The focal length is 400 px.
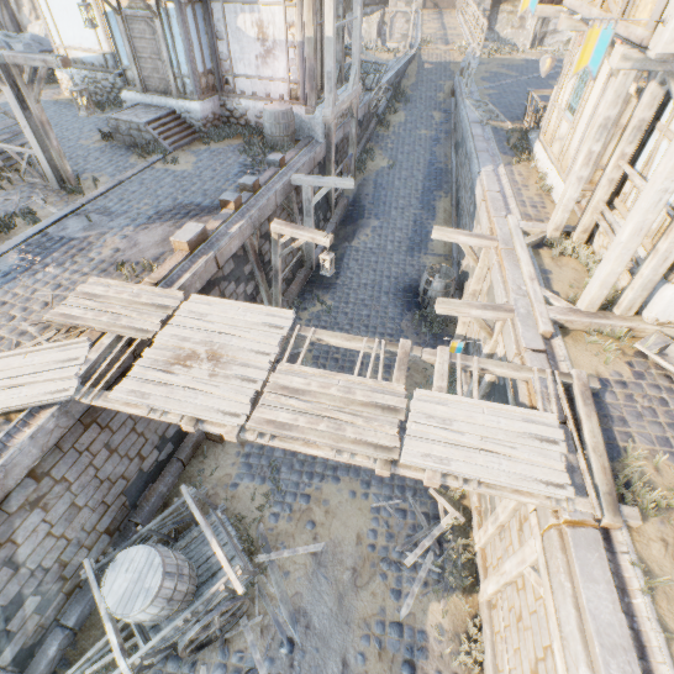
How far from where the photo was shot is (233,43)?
1277cm

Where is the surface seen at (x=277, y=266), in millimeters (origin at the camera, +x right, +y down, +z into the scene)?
(-1560, -1815, 10372)

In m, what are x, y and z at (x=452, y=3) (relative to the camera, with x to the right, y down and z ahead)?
(10.44, -30.13, 37.72)

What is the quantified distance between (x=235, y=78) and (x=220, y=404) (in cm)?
1237

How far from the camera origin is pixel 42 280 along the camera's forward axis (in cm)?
795

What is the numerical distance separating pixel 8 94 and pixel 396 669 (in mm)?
14280

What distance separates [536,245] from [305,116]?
28.1 ft

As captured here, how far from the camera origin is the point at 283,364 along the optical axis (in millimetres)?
6038

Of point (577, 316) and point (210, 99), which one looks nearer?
point (577, 316)

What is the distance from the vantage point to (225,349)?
626 centimetres

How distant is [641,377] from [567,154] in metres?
7.12

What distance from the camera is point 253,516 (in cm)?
783

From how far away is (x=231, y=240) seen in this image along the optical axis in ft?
30.2

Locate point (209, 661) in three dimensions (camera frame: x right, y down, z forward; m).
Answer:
(-2.09, 5.29, 6.13)

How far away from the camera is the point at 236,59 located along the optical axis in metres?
13.0

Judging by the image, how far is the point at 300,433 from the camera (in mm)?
5172

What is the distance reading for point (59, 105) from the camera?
16.2 m

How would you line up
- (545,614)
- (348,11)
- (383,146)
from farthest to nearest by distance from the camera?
1. (348,11)
2. (383,146)
3. (545,614)

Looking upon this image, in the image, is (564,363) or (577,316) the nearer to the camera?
(564,363)

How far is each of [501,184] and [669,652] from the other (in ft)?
35.3

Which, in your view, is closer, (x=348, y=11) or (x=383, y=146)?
(x=383, y=146)

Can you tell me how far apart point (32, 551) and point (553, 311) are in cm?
927

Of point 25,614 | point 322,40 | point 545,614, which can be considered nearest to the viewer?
point 545,614
